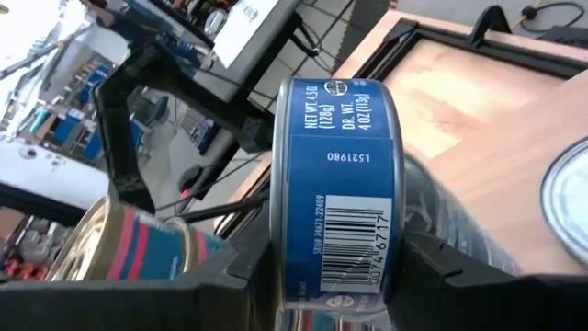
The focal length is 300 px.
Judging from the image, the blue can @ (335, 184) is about 7 cm long.
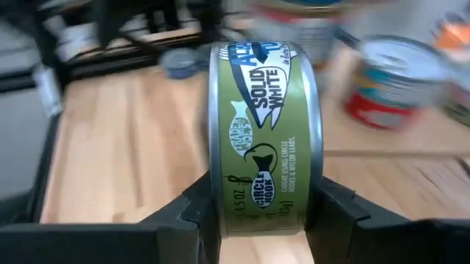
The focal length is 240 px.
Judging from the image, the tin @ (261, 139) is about 7 cm long.
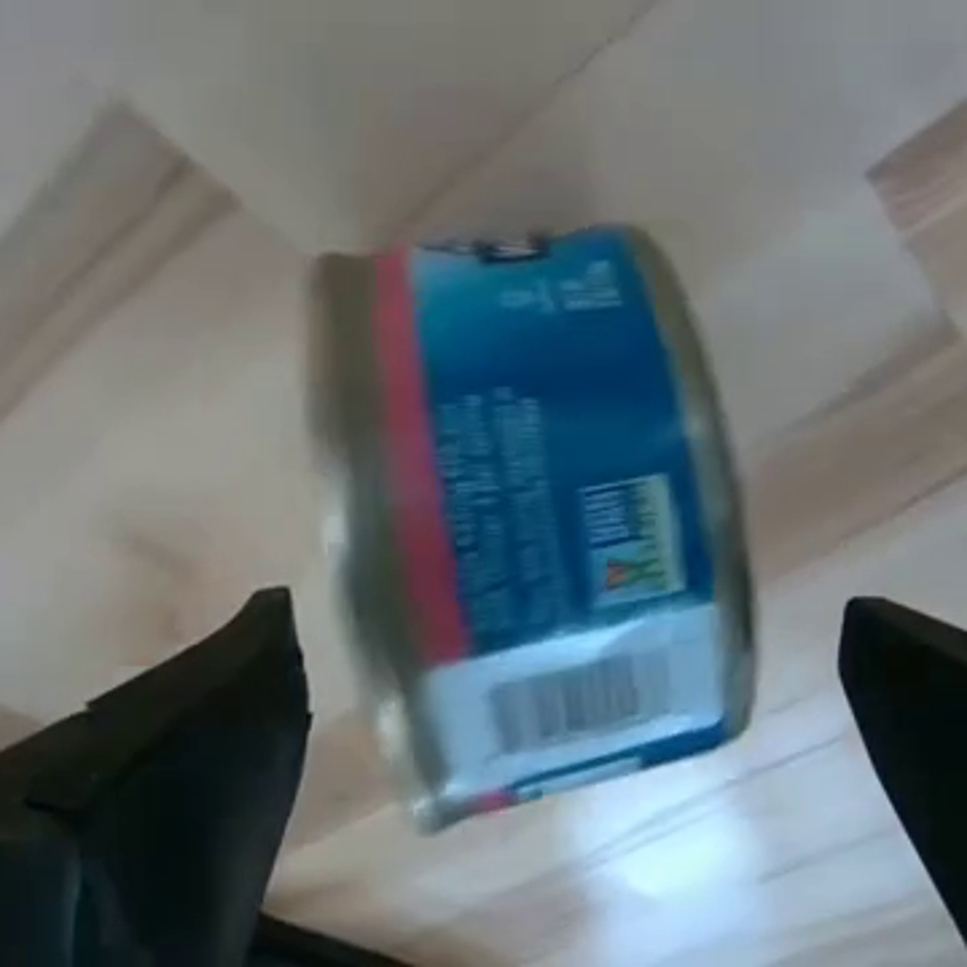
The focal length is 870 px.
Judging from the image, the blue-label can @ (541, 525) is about 6 cm long.
